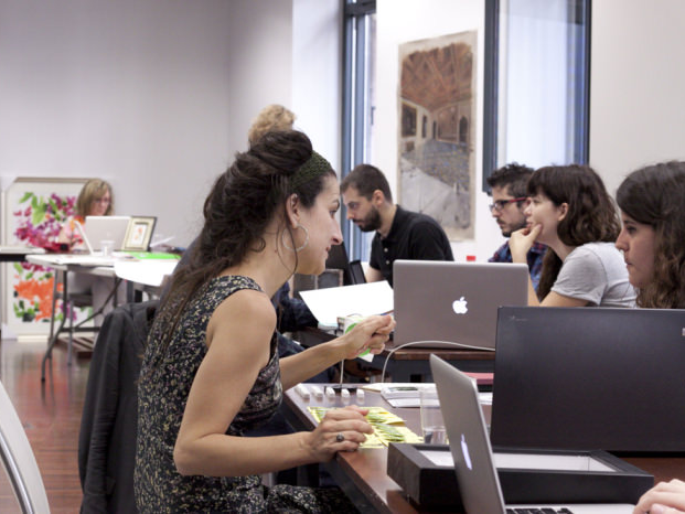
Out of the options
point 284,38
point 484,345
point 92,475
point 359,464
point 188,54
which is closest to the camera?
point 359,464

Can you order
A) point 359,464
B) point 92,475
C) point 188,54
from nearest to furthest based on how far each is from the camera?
point 359,464 < point 92,475 < point 188,54

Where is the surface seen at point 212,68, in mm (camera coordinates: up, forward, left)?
(1988, 9624, 1376)

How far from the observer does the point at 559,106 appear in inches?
199

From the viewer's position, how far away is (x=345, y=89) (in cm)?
807

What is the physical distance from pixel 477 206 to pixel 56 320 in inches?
199

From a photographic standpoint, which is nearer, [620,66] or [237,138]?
[620,66]

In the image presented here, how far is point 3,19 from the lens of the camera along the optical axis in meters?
8.94

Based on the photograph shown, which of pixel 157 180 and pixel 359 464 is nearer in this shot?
pixel 359 464

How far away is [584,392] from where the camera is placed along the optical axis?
59.1 inches

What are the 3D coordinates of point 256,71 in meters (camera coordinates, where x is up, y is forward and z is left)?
(1.79, 8.76, 0.83)

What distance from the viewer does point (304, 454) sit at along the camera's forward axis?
1.59 meters

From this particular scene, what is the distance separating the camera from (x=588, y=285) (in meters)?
3.28

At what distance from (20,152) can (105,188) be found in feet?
4.77

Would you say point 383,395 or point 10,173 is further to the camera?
point 10,173

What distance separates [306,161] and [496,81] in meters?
3.93

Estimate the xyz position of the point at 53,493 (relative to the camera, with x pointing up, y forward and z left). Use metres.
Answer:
(-1.02, 3.92, 1.25)

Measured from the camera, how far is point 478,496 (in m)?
1.17

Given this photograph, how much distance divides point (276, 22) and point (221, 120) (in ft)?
5.68

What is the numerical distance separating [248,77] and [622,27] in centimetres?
531

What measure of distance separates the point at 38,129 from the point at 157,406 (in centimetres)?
795

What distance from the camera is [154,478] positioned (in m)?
1.72

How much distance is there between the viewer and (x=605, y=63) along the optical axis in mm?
4321
